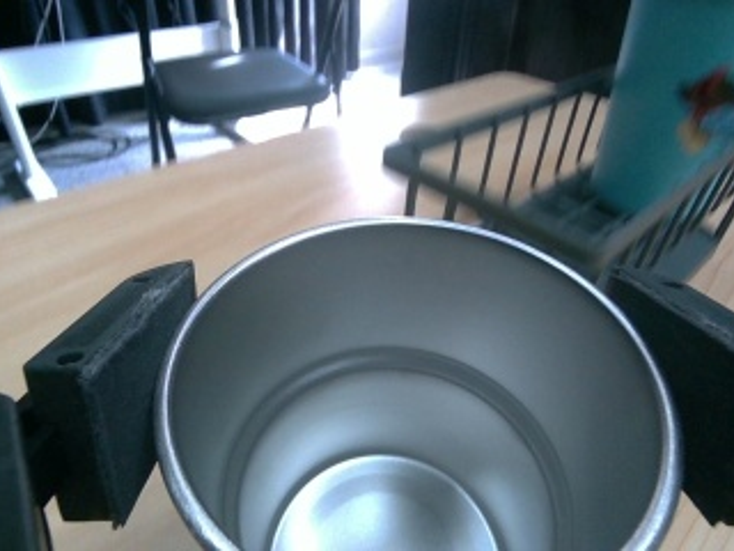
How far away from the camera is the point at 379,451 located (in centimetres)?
12.8

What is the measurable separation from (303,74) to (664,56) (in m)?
1.033

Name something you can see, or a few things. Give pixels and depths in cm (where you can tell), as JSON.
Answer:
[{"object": "teal cup", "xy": [693, 95], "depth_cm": 23.0}, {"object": "steel cup", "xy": [416, 414], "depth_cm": 12.3}, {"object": "basket", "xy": [508, 161]}]

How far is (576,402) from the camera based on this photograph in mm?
93

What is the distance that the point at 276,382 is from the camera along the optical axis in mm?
103

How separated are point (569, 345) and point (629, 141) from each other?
0.681ft

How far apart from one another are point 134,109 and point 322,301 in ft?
7.283

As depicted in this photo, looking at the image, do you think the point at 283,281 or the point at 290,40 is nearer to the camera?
the point at 283,281

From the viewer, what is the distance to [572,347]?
0.093m

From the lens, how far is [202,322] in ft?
0.269

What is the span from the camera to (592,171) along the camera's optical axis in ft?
0.945

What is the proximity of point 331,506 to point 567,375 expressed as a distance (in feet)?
0.209

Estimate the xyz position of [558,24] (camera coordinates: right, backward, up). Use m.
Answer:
(0.535, -1.401, 0.704)

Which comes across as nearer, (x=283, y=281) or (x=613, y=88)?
(x=283, y=281)

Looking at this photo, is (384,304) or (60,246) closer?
(384,304)

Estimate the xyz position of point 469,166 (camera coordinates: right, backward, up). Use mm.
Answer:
(86, -424, 92)

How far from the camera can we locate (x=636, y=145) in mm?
256

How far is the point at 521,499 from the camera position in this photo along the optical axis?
0.105 meters
